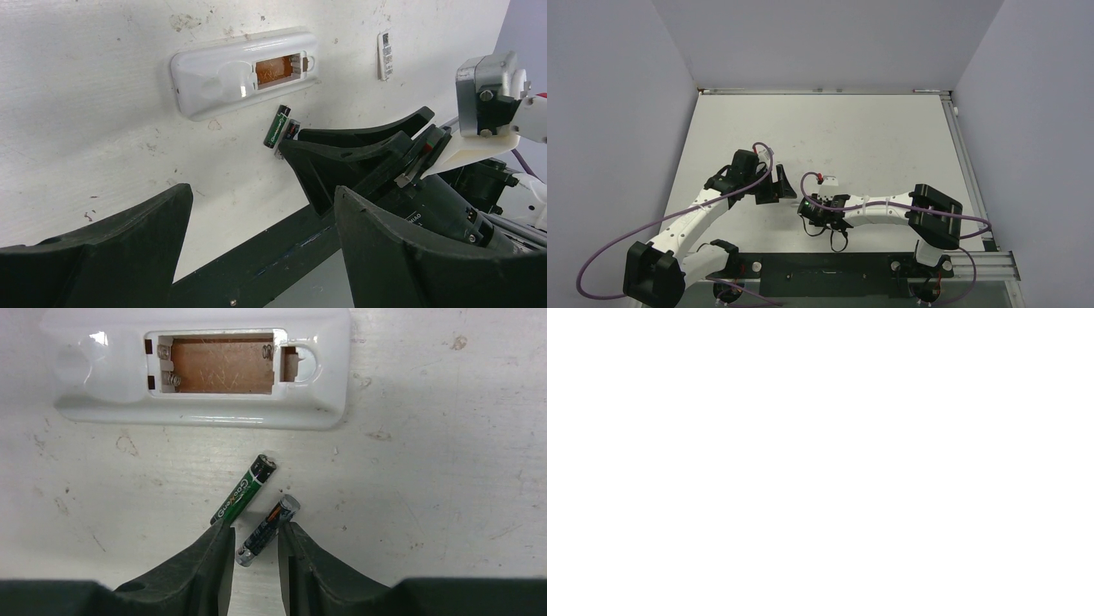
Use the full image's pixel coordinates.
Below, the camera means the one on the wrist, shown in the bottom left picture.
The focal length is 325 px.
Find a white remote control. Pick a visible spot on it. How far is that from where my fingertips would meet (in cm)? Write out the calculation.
Where the fingertips would meet: at (255, 526), depth ≈ 14.9 cm
White remote control: at (97, 390), depth ≈ 13.5 cm
Ahead = object depth - fingertip depth = 13.5 - 14.9 = -1.4 cm
Right of the fingertips ≈ -6.6 cm
Down from the fingertips ≈ -5.9 cm
Distance = √(ahead² + right² + down²) = √((-1.4)² + (-6.6)² + (-5.9)²) = 9.0 cm
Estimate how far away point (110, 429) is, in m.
0.164
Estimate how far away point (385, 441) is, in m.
0.139
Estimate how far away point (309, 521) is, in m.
0.157
